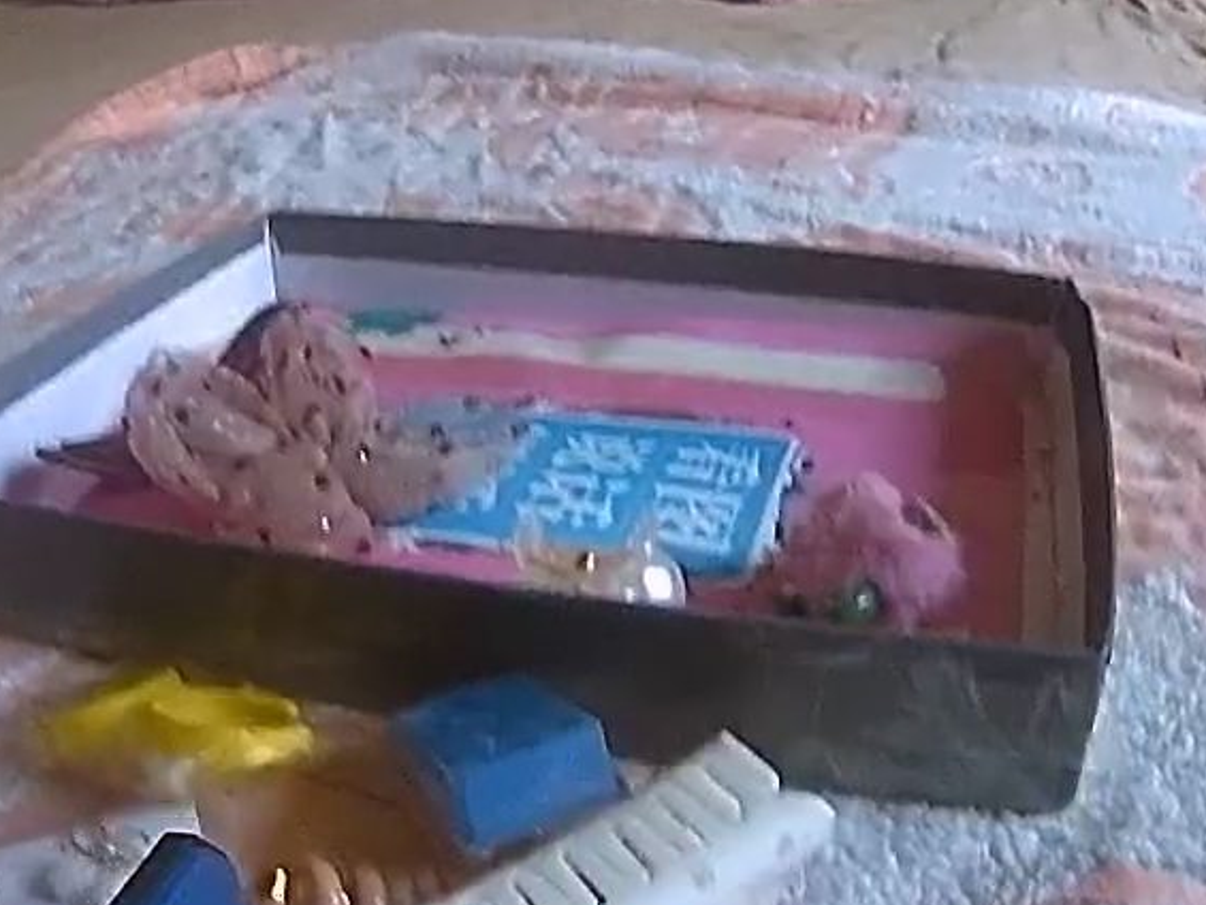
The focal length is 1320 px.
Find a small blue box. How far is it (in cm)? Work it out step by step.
Pixel: (506, 754)
Edge pixels: (429, 796), (590, 716)
Size in pixels = √((590 − 429)² + (796 − 716)²) = 180 px
Actual size ≈ 3.2 cm
Distance from the camera = focal length × actual size ÷ size in pixels = 1320 × 3.2 ÷ 180 = 23.5 cm
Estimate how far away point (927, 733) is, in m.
0.249
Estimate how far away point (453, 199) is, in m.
0.605
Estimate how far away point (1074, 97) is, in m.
0.817
